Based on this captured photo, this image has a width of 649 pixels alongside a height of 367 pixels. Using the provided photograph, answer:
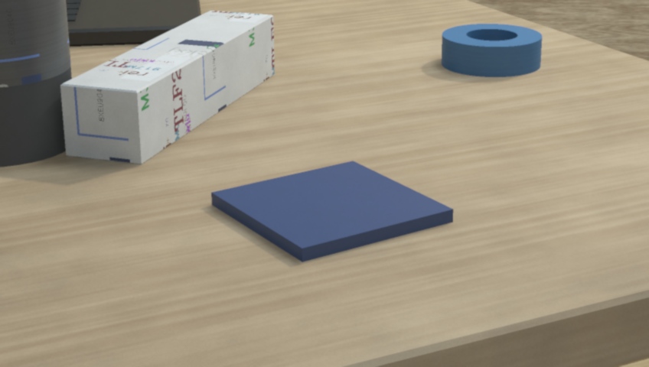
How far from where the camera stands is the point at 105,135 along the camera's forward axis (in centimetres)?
61.2

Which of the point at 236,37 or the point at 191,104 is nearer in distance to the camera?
the point at 191,104

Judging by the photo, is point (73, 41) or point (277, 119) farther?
point (73, 41)

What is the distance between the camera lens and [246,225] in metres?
0.534

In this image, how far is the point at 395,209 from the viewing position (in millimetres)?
536

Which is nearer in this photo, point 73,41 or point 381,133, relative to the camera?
point 381,133

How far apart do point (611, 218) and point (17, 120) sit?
28.4 centimetres

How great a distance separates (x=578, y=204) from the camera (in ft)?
1.828

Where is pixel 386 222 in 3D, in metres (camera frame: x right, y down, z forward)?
(0.026, 0.016, 0.523)

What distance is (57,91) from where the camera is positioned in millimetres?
619

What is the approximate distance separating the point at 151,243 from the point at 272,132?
0.155 m

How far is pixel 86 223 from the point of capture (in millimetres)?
540

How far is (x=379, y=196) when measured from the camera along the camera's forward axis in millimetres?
552

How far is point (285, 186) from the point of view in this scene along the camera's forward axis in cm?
56.4

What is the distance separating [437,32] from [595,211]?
343mm

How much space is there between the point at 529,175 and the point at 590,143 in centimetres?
6.1

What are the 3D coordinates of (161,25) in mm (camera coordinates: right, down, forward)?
(-110, -107, 842)

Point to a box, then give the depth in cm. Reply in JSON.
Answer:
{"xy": [166, 86], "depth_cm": 62.7}

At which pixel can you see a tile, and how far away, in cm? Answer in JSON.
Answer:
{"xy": [331, 209], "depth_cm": 53.6}
